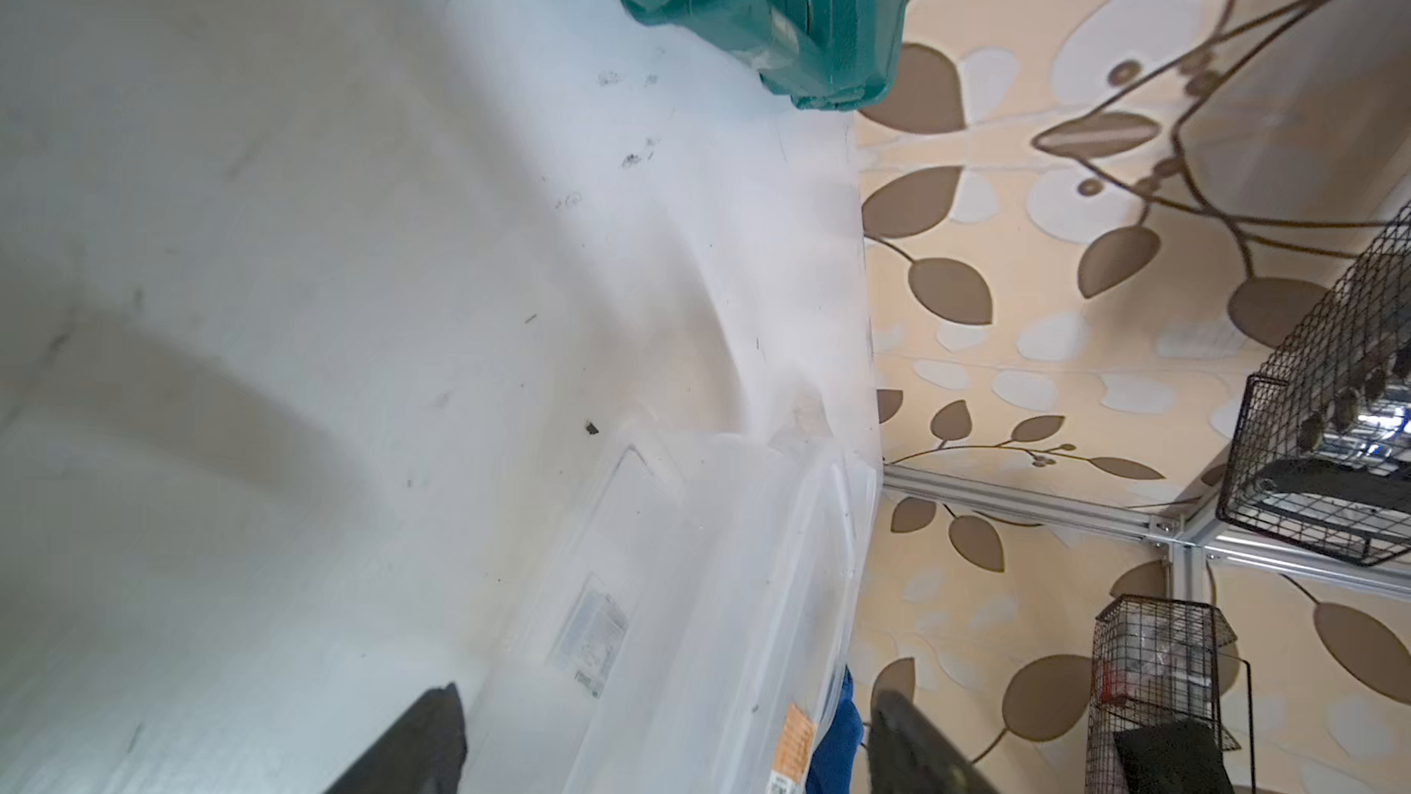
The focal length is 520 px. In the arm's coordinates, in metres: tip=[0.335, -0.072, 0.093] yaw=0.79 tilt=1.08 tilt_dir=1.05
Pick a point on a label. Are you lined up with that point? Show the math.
Label: at (586, 648)
Spot straight below the gripper: (401, 602)
Offset right in the picture ≈ 0.070 m
Offset up in the picture ≈ -0.057 m
Picture right, in the arm's axes = (cos(yaw), sin(yaw)) = (cos(0.79), sin(0.79)) = (0.704, 0.710)
Picture up, in the arm's axes = (-sin(yaw), cos(yaw)) = (-0.710, 0.704)
Move = offset right × picture right + offset up × picture up = 0.070 × (0.704, 0.710) + (-0.057) × (-0.710, 0.704) = (0.090, 0.010) m
Goal = tip + move = (0.335, -0.072) + (0.090, 0.010) = (0.425, -0.062) m
Length of the move = √(0.090² + 0.010²) = 0.091 m
Lined up (within 0.02 m)? 0.091 ≥ 0.02, so no
